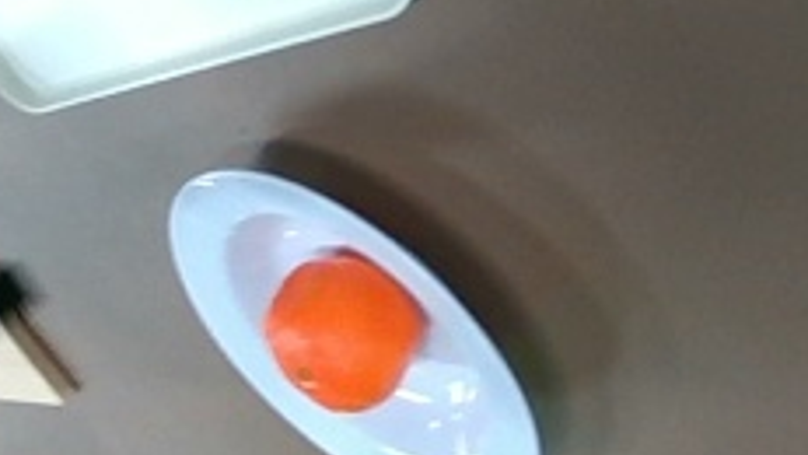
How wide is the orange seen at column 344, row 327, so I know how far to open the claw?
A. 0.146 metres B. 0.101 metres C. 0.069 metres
C.
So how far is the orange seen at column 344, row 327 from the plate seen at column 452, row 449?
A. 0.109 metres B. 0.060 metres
A.
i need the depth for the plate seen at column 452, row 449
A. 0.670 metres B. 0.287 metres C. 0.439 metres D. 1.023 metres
A.
